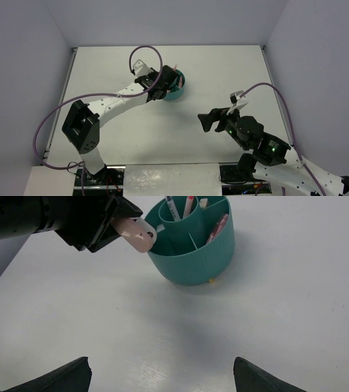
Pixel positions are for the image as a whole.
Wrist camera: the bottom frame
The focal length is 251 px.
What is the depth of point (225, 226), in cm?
35.7
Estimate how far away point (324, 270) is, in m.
0.378
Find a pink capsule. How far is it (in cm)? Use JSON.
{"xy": [219, 227], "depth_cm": 38.2}
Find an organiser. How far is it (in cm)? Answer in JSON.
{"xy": [192, 256], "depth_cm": 36.2}
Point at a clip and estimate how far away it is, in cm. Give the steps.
Location: (138, 234)
Opposite edges: (122, 218), (152, 246)
Size in the image = √((152 - 122)² + (246 - 218)²) = 41 px
Physical size ≈ 5.0 cm
Distance = focal length · physical size / size in the image = 251 · 5.0 / 41 = 30.6 cm
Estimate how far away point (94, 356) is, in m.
0.455
